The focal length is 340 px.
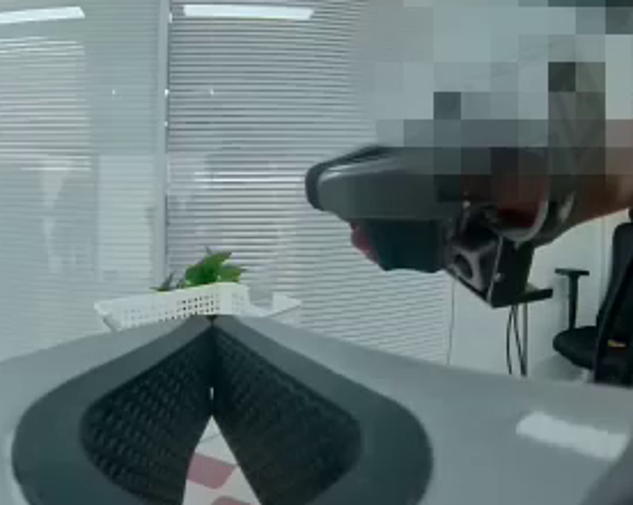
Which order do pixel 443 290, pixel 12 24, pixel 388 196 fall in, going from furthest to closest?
pixel 443 290, pixel 12 24, pixel 388 196

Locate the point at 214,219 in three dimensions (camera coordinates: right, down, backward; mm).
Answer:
(-333, -102, -1118)

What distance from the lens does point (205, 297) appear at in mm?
874

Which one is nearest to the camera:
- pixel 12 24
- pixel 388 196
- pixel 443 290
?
pixel 388 196

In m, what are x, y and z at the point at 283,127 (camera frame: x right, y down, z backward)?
(-0.105, -0.433, -1.162)

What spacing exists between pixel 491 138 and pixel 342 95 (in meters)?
1.16

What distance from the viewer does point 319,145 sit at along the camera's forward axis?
3.999 feet

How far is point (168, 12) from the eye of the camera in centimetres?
95.5

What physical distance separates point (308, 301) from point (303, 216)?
0.981ft

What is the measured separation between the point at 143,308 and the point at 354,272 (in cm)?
78.2

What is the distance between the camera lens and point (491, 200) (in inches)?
8.08

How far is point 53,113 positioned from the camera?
2.880 ft

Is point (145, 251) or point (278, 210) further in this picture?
point (278, 210)

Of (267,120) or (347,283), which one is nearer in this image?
(267,120)

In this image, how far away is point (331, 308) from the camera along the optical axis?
4.284ft

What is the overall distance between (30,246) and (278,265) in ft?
2.80

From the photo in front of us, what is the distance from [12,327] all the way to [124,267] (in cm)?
47.6

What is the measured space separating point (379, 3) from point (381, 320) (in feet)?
4.22

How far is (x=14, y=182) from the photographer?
86.8cm

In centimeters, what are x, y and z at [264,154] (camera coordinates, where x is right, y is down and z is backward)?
(-17.0, -33.0, -115.0)

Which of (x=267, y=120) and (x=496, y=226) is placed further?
(x=267, y=120)

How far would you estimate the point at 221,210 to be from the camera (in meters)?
1.12

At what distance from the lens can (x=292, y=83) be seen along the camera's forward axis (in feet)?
3.79
